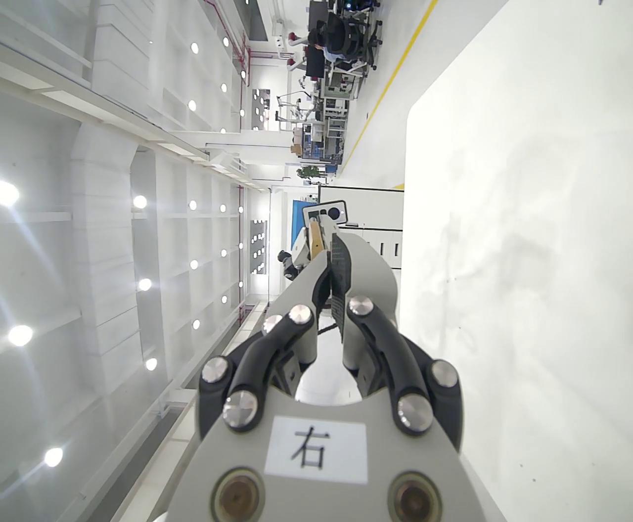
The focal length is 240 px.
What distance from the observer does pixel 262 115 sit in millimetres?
6629

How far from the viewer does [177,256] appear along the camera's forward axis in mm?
4629

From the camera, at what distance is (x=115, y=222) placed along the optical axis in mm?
3308

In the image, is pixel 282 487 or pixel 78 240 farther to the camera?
pixel 78 240

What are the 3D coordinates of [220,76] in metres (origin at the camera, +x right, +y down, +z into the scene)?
(-2.403, -4.463, 5.644)

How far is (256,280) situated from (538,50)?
285.60 inches

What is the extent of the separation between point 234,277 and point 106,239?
3.651 meters

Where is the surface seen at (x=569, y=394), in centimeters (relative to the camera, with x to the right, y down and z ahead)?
(21.3, 11.7, 18.0)

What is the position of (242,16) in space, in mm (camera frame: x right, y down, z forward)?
(-2037, -6491, 5927)

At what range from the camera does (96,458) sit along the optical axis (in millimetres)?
2834

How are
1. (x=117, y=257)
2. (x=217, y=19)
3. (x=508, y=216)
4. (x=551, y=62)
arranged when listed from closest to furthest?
(x=551, y=62), (x=508, y=216), (x=117, y=257), (x=217, y=19)

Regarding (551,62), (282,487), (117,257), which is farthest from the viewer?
(117,257)

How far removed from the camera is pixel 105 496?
2.771 metres

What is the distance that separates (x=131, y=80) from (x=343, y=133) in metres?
4.471

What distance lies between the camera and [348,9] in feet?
11.397

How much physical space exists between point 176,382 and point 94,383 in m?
1.636

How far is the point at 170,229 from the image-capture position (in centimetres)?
443.1

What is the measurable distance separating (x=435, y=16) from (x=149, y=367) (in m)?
5.812

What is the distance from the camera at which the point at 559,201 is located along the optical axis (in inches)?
7.65

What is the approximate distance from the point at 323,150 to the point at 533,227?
20.330ft

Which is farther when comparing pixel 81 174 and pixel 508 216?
pixel 81 174

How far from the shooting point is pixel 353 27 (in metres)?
3.330
